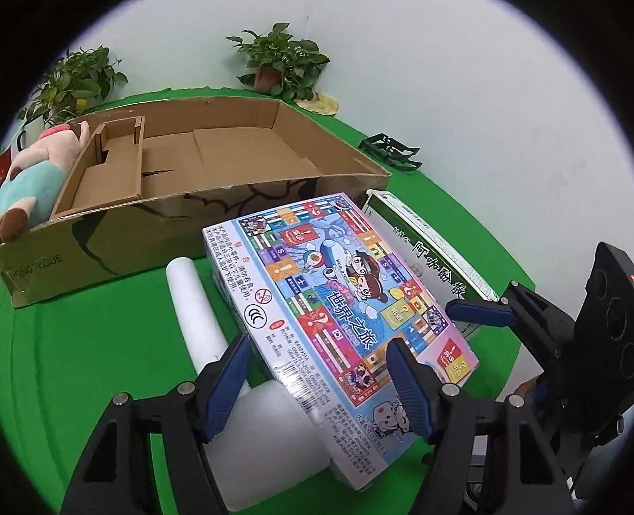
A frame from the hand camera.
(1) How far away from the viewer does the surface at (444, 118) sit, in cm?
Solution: Estimated at 48.8cm.
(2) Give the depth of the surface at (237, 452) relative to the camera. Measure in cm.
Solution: Around 7.7cm.
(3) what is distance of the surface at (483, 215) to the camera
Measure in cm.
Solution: It's about 49.9cm away.
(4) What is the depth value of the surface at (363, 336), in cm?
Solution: Somewhere near 13.3cm.
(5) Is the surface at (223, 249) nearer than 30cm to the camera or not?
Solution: Yes
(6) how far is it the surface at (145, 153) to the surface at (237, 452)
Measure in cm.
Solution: Around 40.4cm, point to point.
